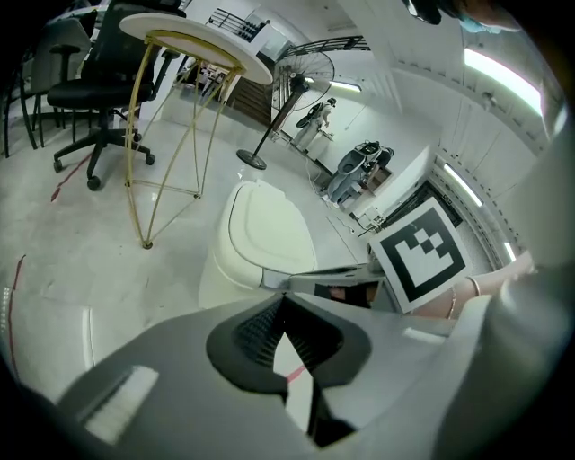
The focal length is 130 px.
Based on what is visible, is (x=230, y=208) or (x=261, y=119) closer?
(x=230, y=208)

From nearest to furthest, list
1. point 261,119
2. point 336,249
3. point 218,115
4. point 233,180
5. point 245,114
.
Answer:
point 218,115
point 233,180
point 336,249
point 245,114
point 261,119

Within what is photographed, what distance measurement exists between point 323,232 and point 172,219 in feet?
4.338

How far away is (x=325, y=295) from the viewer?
0.437 ft

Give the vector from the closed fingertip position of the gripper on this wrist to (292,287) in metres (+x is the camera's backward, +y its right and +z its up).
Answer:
(-0.069, 0.002, -0.032)

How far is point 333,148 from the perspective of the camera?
129.63 inches

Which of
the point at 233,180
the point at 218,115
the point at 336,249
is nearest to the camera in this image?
the point at 218,115

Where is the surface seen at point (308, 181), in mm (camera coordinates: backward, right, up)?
(-2692, 482, 952)

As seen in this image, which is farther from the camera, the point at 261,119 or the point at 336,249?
the point at 261,119

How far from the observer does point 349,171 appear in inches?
76.78

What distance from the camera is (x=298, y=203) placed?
154.6 centimetres

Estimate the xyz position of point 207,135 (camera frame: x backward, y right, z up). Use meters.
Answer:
(-1.349, -0.954, 1.136)

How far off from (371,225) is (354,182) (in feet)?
4.013

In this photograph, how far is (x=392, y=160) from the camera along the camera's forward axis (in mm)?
2266

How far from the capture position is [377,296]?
8.8cm

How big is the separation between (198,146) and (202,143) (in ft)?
0.482

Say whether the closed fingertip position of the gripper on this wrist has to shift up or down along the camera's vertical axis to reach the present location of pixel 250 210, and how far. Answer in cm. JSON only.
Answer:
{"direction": "up", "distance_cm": 8.5}

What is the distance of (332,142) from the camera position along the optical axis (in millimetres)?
3308

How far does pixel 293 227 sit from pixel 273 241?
8.6 cm

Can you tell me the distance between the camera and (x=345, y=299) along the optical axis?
11.6 cm

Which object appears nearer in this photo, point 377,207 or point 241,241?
point 241,241

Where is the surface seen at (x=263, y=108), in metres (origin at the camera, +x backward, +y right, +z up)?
(-3.041, -0.602, 3.324)

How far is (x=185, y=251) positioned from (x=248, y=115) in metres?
3.833

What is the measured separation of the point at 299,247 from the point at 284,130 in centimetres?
602.1

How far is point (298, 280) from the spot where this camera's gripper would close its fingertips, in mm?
62

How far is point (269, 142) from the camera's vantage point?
184.8 centimetres

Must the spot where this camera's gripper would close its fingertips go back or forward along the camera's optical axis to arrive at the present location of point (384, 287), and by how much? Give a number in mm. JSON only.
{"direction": "back", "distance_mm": 24}
